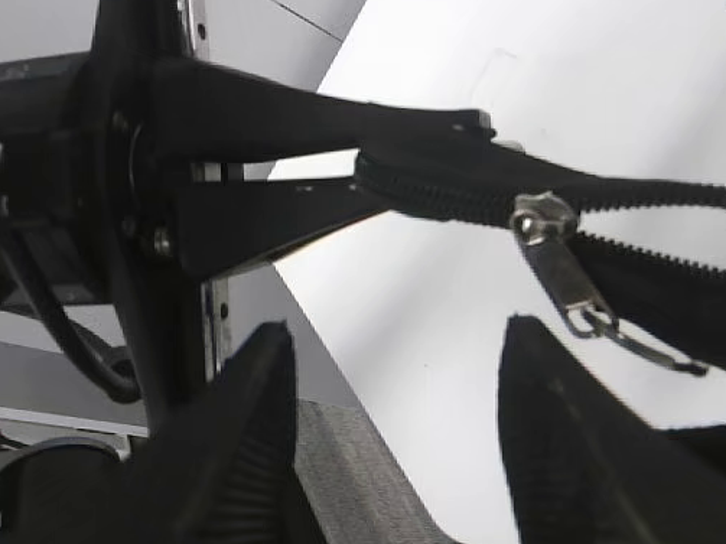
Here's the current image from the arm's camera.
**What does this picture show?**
It shows a robot gripper holding a partly open zipper above a white surface.

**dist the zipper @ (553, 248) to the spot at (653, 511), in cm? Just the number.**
6.3

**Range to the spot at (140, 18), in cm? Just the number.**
18.1

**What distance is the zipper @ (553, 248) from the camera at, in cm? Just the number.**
12.5

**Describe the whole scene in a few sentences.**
A black robot gripper reaches in from the left and holds the end of a black zipper that is partly open, with a metal slider and pull. A white surface lies underneath, with a grey textured area beside it. Two blurry dark gripper fingers show at the bottom, close to the camera.

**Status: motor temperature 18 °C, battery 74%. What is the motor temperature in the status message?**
The motor temperature is 18 °C.

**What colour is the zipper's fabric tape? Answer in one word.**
Black

